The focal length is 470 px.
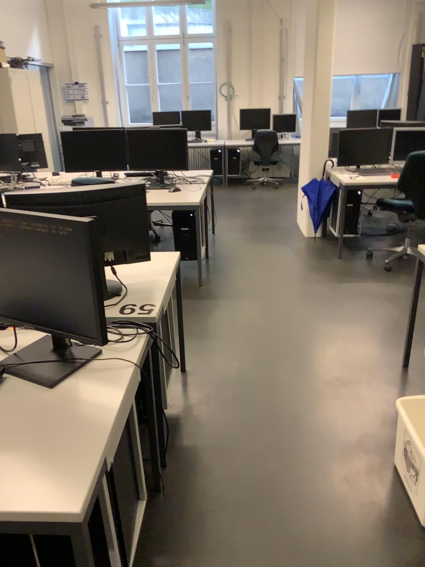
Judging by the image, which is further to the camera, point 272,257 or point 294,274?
point 272,257

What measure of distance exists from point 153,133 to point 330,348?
2.50 meters

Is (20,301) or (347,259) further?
(347,259)

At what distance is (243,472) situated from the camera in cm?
200

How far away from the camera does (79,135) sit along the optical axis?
4211 mm

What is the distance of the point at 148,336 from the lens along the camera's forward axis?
5.81 ft

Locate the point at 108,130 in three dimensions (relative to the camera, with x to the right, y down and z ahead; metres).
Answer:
(-0.93, -1.32, 4.24)

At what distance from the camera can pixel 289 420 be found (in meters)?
2.30

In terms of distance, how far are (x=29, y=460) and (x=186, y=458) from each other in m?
1.12

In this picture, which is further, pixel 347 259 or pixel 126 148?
pixel 347 259

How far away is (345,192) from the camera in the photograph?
4.64m

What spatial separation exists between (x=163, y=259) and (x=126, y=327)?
73 centimetres

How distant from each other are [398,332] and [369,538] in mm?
1653

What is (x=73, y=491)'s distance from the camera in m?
0.99

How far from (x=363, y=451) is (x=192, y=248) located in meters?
2.44

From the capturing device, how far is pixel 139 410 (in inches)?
69.4

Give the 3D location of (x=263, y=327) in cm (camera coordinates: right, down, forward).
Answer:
(36, 35, 323)

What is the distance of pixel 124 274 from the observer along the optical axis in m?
2.16

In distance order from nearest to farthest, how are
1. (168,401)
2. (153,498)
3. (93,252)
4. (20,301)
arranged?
(93,252)
(20,301)
(153,498)
(168,401)

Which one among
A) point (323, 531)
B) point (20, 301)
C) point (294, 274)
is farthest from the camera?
point (294, 274)

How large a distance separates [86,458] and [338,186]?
4.19 metres

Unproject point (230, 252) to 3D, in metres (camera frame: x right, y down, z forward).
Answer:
(0.19, -0.25, 4.81)

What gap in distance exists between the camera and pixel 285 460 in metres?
2.05
